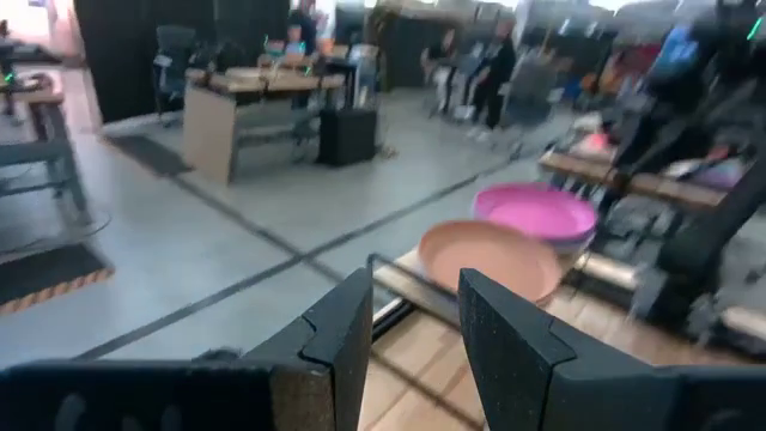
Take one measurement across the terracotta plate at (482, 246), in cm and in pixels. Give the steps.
True span ≈ 18.4 cm
Edges: (419, 250), (561, 268)
Span in pixels = √((561 - 419)² + (268 - 250)²) = 143 px
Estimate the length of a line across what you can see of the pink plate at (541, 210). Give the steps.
True span ≈ 19.5 cm
Edges: (483, 191), (593, 228)
Span in pixels = √((593 - 483)² + (228 - 191)²) = 116 px
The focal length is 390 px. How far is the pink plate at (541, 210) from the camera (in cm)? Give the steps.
Depth = focal length × true span / span in pixels = 390 × 19.5 / 116 = 65.6 cm
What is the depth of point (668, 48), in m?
0.47
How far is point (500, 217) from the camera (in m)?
0.68
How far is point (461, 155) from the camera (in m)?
4.95
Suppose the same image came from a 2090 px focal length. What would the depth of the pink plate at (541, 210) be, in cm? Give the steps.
Depth = focal length × true span / span in pixels = 2090 × 19.5 / 116 = 351.3 cm
